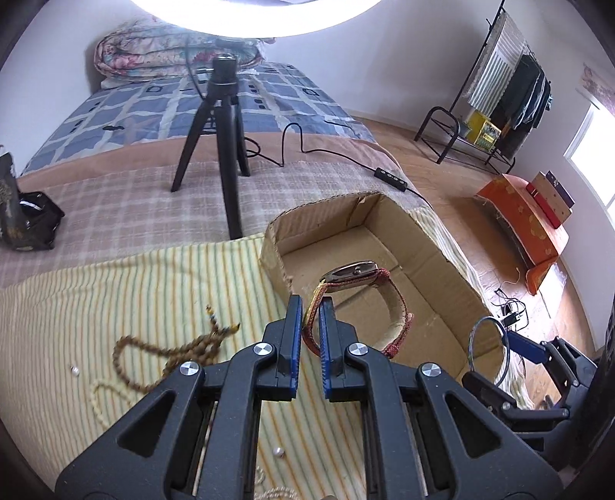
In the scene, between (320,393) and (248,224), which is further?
(248,224)

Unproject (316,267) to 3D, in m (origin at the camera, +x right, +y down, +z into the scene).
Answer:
(0.009, 0.027, 0.261)

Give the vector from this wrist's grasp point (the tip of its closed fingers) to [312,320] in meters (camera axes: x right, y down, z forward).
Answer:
(0.002, 0.005, -0.013)

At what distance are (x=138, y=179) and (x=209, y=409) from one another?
35.1 centimetres

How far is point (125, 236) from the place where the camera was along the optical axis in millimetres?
223

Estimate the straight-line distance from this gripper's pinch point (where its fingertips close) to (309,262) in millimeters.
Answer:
133

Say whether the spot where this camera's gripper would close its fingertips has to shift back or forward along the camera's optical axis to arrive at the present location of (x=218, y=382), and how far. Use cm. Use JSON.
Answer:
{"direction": "back", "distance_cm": 6.6}

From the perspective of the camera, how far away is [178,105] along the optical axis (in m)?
0.497

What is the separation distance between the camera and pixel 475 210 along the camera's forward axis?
1.249m

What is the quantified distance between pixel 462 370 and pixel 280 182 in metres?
0.366

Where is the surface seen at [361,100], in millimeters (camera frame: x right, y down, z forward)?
(401, -1079, 1543)

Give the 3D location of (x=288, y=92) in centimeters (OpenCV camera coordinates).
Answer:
(-7.3, -54.4, 73.1)

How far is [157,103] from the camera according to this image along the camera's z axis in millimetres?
479

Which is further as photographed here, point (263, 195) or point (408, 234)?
point (263, 195)

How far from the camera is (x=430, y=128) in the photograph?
1.786 m

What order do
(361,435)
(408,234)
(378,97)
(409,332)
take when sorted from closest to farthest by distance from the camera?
(361,435) → (409,332) → (408,234) → (378,97)

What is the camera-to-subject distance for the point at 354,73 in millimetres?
1336

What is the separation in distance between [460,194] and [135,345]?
67.21 inches

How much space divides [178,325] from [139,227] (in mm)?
139

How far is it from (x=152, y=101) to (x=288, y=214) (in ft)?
2.073

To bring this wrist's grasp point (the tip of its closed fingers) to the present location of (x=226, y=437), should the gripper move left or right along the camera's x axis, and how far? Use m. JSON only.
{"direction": "left", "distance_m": 0.019}

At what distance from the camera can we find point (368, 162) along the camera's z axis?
0.465 meters

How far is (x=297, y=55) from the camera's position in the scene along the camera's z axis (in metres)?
1.155

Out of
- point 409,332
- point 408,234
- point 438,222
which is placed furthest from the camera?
point 438,222

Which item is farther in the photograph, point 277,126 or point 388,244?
point 277,126

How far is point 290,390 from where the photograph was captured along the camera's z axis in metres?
0.064

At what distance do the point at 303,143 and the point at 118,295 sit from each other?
1.342 ft
